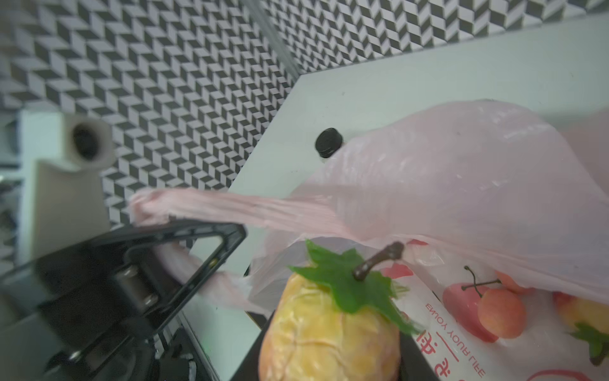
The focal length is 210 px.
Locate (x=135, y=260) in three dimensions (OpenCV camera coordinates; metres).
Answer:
(-0.111, 0.038, 0.130)

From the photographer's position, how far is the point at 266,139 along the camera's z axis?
0.593 metres

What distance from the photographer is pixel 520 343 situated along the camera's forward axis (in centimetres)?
18.7

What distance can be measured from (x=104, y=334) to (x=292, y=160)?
15.94 inches

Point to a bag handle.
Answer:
(231, 208)

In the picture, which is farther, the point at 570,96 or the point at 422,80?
the point at 422,80

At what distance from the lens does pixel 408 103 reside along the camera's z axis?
0.396 m

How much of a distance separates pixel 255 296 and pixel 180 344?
14.03 inches

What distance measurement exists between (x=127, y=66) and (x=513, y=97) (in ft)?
2.434

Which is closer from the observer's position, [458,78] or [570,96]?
[570,96]

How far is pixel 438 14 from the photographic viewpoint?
403 mm

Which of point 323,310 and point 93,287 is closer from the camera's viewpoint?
point 323,310

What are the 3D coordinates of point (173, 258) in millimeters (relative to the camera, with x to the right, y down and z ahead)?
(-95, 40, 141)

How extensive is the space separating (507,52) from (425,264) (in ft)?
1.162

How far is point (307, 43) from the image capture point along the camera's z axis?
1.980 feet

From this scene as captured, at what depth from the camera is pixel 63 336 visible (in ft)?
0.339

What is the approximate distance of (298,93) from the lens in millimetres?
624

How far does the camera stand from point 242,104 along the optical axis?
0.688m
